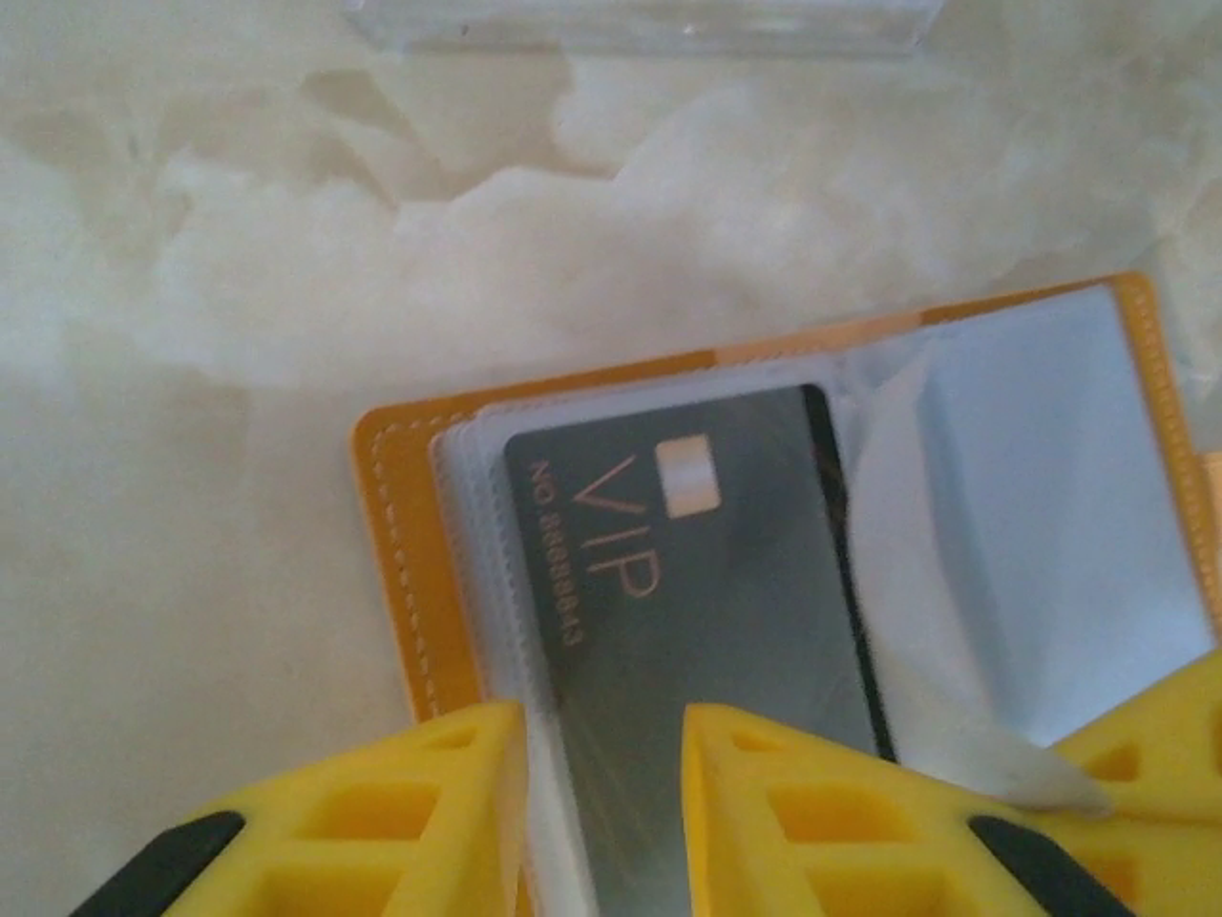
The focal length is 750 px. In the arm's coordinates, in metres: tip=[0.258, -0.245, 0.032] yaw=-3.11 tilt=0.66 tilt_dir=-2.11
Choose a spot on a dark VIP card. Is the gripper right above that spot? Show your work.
Dark VIP card: pixel (707, 631)
Where the gripper would land: (577, 720)
Error right in the picture: about 0.018 m
Error up in the picture: about 0.011 m
Picture right, in the arm's axes = (cos(yaw), sin(yaw)) = (cos(-3.11), sin(-3.11)) = (-1.000, -0.032)
Picture up, in the arm's axes = (-sin(yaw), cos(yaw)) = (0.032, -1.000)
Move = error right * picture right + error up * picture up = 0.018 * (-1.000, -0.032) + 0.011 * (0.032, -1.000) = (-0.018, -0.012) m
New position = tip + move = (0.258, -0.245) + (-0.018, -0.012) = (0.240, -0.257) m
Distance to move = sqrt((-0.018)^2 + (-0.012)^2) = 0.022 m
Lined up (within 0.02 m)? 0.022 >= 0.02, so no
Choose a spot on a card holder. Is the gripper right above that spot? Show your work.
Card holder: pixel (405, 554)
Where the gripper would land: (577, 720)
Error right in the picture: about -0.022 m
Error up in the picture: about 0.022 m
Picture right, in the arm's axes = (cos(yaw), sin(yaw)) = (cos(-3.11), sin(-3.11)) = (-1.000, -0.032)
Picture up, in the arm's axes = (-sin(yaw), cos(yaw)) = (0.032, -1.000)
Move = error right * picture right + error up * picture up = -0.022 * (-1.000, -0.032) + 0.022 * (0.032, -1.000) = (0.023, -0.021) m
New position = tip + move = (0.258, -0.245) + (0.023, -0.021) = (0.281, -0.266) m
Distance to move = sqrt(0.023^2 + (-0.021)^2) = 0.031 m
Lined up (within 0.02 m)? 0.031 >= 0.02, so no
